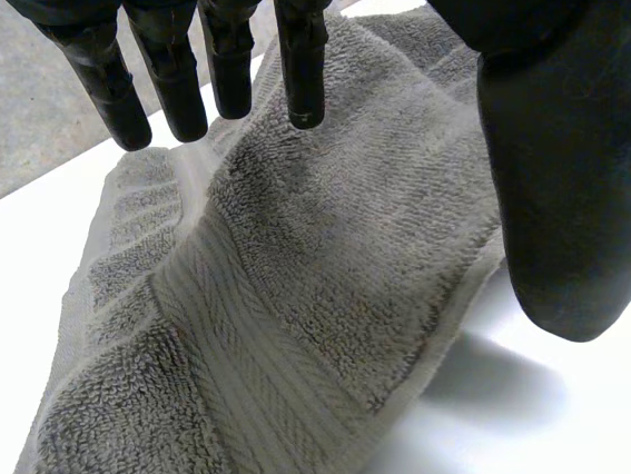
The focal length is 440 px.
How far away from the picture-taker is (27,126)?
1.878ft

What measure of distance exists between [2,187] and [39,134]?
8.5cm

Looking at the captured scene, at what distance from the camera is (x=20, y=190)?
56.9 cm

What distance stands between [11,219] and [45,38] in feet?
0.793

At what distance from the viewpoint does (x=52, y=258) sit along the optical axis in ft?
1.402

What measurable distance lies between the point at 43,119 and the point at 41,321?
1.128 feet

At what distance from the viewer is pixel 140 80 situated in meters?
0.649

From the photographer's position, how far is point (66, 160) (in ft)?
1.992

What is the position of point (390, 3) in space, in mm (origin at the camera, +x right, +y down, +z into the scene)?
(135, -423, 803)

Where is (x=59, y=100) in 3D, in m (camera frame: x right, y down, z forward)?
(-0.345, -0.184, 0.590)

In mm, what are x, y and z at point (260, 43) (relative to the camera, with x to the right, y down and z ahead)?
(-94, -332, 761)

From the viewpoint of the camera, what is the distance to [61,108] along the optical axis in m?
0.593

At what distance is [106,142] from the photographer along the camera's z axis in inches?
24.63

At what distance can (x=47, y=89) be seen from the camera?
0.578 meters

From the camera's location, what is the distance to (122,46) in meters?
0.624
